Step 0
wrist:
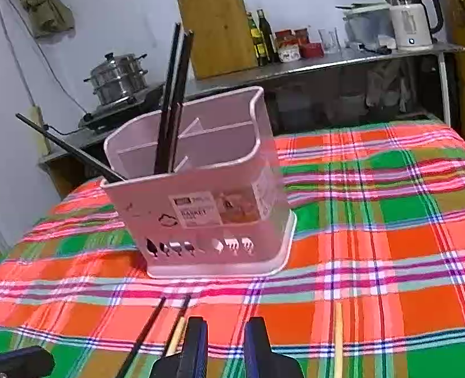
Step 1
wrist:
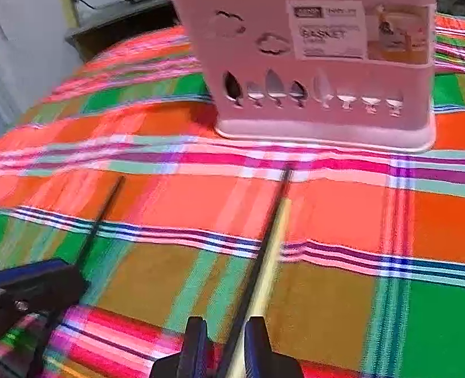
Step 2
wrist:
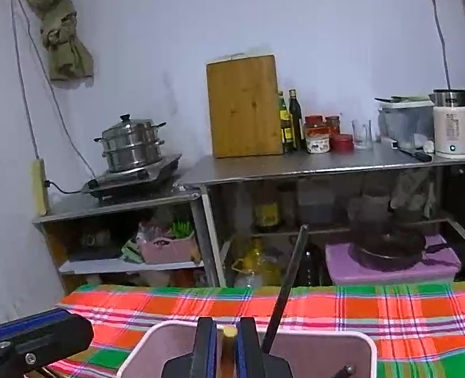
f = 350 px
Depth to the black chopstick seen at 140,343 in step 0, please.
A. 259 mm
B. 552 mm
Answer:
A. 259 mm
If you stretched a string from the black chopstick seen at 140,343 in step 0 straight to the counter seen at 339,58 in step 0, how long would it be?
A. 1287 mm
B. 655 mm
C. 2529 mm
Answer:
A. 1287 mm
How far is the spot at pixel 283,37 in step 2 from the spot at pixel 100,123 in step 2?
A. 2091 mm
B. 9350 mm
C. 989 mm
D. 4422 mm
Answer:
C. 989 mm
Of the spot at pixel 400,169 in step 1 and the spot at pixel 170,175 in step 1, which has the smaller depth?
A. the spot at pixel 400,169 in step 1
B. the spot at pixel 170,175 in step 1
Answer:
A. the spot at pixel 400,169 in step 1
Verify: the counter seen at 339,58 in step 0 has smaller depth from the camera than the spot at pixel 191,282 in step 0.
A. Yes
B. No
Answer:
B. No
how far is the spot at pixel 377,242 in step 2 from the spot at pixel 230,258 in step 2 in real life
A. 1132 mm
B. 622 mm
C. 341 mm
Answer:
B. 622 mm
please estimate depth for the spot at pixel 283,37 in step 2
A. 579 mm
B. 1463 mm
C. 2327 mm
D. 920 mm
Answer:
B. 1463 mm
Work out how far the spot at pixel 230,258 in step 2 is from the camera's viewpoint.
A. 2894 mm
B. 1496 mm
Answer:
B. 1496 mm
